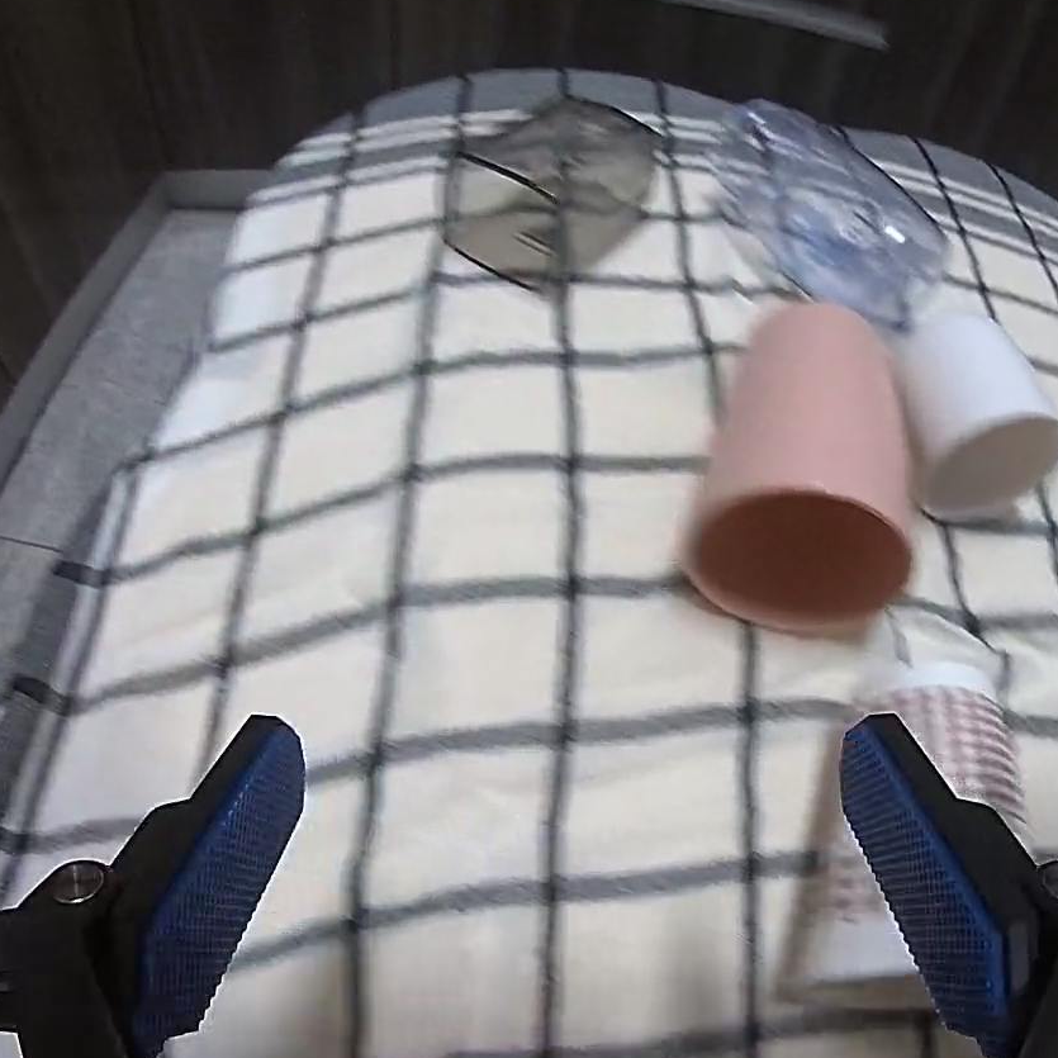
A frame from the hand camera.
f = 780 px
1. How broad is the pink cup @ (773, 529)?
My estimate is 6.4 cm.
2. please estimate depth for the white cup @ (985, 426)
It's roughly 25.2 cm from the lens.
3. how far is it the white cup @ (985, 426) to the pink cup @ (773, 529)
Roughly 8.9 cm.
